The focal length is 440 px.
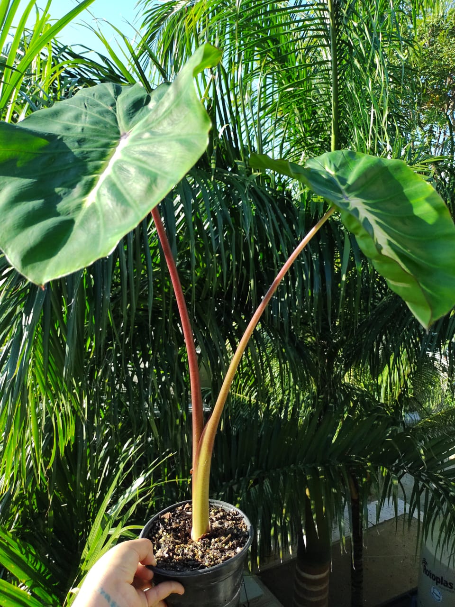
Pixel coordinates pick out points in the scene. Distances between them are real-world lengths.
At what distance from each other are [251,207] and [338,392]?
1.01 meters

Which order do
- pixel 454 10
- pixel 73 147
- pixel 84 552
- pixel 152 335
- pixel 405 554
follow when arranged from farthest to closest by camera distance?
pixel 454 10
pixel 405 554
pixel 152 335
pixel 84 552
pixel 73 147

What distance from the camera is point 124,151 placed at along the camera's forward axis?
47cm

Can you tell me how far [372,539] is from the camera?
9.59 ft

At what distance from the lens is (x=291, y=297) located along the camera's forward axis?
135 cm

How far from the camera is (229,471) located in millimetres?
1357

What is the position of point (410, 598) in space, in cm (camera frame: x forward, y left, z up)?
(257, -108, -173)

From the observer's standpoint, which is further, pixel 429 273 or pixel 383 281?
pixel 383 281

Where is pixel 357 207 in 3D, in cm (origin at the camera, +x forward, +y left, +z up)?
(59, -18, 13)

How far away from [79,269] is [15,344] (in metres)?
0.75

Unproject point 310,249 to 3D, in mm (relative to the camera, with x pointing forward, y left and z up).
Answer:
(1329, -252, 164)

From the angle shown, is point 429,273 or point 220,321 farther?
point 220,321

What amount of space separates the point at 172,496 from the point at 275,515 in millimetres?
306

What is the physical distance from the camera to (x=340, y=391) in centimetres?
188

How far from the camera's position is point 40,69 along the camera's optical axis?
129 centimetres

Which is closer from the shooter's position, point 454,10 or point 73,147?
point 73,147

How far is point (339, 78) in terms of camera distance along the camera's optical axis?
1616 mm

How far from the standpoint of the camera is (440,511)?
5.07 feet

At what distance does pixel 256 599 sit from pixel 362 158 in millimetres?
2235

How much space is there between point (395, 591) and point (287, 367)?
1999 mm

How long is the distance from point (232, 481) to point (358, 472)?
1.40 feet

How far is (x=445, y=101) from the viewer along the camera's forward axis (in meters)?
3.82

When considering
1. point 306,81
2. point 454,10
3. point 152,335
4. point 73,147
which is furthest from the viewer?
point 454,10
